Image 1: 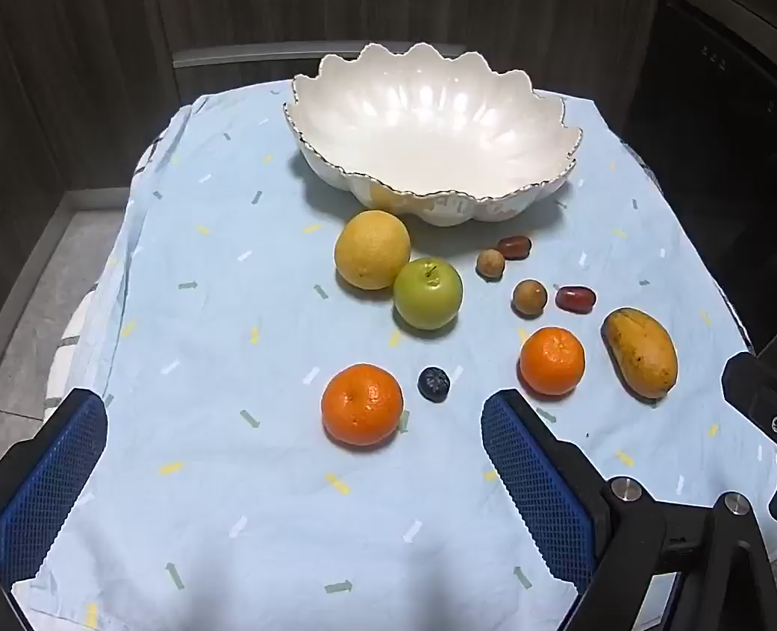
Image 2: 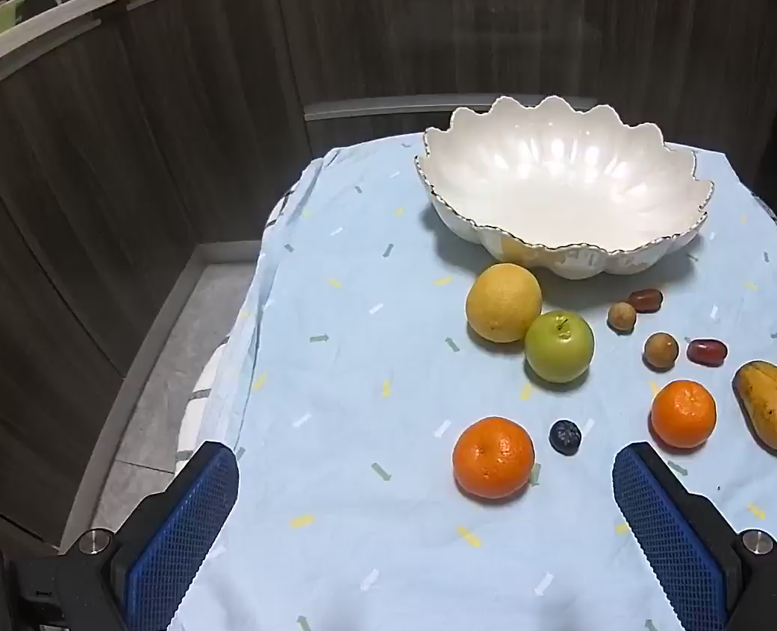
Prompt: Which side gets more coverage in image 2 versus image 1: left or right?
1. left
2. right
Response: 1.

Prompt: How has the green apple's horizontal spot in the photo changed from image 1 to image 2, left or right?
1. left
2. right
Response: 2.

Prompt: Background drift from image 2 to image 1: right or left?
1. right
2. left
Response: 2.

